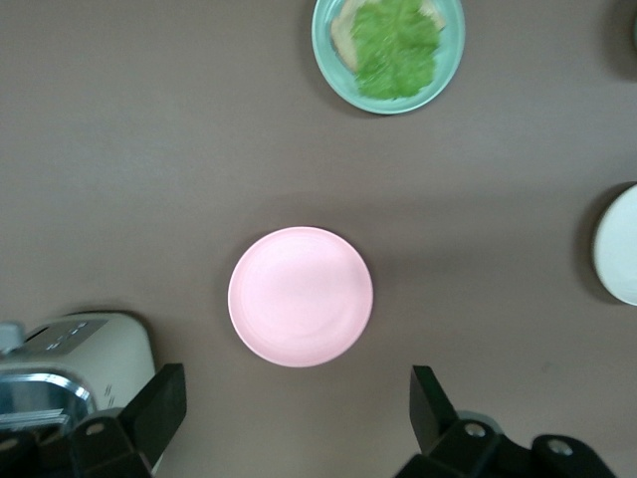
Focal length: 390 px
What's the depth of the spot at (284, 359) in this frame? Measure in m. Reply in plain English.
The camera is separated from the spot at (284, 359) by 0.551 metres.
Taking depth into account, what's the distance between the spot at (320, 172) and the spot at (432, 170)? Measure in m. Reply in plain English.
Going straight from the spot at (320, 172) to the spot at (432, 170) covers 0.159 metres.
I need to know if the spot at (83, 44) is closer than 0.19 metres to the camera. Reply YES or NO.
NO
